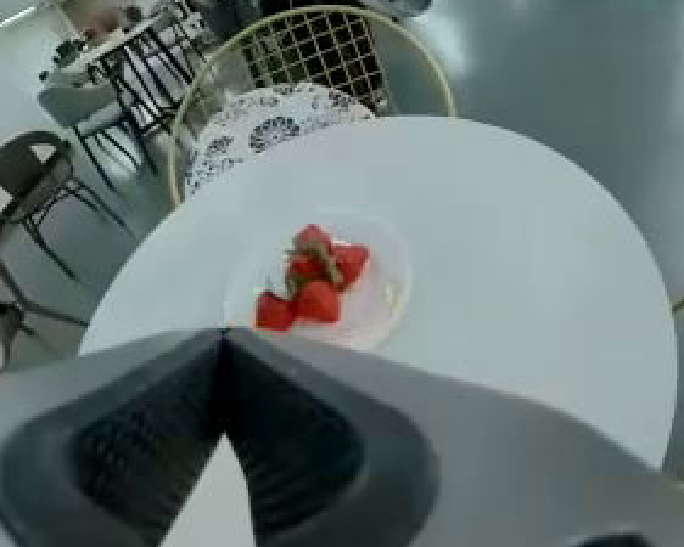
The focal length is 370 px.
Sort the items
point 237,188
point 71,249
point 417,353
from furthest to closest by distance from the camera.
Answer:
point 71,249 → point 237,188 → point 417,353

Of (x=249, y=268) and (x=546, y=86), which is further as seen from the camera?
(x=546, y=86)

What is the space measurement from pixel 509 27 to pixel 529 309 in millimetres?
2084

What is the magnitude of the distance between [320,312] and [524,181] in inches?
8.01

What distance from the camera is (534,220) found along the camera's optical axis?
292 mm

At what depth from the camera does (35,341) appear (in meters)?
1.34

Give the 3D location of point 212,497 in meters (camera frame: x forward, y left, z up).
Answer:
(0.236, 0.076, -0.155)

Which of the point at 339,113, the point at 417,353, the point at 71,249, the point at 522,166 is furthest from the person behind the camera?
the point at 71,249

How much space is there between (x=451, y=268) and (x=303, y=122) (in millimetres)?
515

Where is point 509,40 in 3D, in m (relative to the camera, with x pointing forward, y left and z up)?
(1.630, -0.927, 1.096)

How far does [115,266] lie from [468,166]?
5.599 feet

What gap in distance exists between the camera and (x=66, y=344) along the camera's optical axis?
1315 mm

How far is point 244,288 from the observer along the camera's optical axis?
344 millimetres

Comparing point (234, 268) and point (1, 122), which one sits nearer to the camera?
point (234, 268)

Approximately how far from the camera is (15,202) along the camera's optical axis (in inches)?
57.30

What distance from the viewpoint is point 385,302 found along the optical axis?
296 millimetres

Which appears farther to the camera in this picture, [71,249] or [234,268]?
[71,249]

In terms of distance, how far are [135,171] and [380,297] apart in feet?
7.67

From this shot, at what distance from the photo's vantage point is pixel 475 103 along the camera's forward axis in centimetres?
142.9

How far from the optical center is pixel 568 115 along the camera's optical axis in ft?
4.09

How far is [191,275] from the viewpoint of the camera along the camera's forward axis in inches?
14.59

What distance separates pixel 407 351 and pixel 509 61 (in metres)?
1.78

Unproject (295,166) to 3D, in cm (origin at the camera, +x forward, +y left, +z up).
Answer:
(42.3, 5.2, 12.5)
